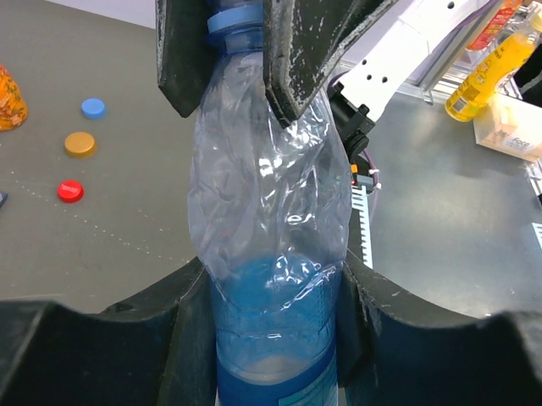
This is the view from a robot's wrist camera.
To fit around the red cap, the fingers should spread 30 millimetres.
